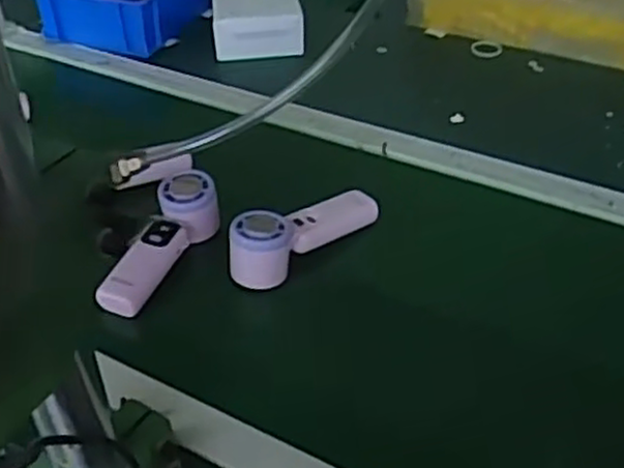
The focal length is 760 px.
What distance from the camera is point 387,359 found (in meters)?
0.91

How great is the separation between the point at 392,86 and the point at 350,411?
42.3 centimetres

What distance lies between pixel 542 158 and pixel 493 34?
0.30m

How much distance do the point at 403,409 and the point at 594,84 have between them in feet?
1.58

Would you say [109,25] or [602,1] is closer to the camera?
[109,25]

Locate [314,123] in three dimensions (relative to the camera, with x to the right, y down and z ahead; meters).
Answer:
(0.002, -0.136, 0.939)

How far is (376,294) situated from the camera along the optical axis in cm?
91.9

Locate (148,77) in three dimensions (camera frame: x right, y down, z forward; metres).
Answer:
(-0.227, -0.218, 1.053)

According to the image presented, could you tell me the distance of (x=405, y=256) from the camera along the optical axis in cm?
89.5

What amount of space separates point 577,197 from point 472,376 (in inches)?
8.77

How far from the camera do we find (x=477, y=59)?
1.06 m

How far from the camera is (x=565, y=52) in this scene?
106.5 centimetres

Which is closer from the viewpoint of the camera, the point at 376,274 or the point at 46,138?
the point at 376,274

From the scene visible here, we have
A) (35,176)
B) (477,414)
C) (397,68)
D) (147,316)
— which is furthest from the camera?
(397,68)

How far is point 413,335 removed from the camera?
0.89 m

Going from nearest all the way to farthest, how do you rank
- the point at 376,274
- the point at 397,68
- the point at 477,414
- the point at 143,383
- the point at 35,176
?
the point at 35,176, the point at 143,383, the point at 477,414, the point at 376,274, the point at 397,68

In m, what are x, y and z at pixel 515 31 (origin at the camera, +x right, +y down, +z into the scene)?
(0.289, -0.287, 1.083)

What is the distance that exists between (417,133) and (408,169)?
62mm

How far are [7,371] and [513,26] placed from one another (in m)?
0.94

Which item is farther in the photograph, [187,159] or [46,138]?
[46,138]

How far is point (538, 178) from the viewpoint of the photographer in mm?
838

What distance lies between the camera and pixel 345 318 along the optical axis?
0.95 metres

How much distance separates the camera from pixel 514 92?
973 mm
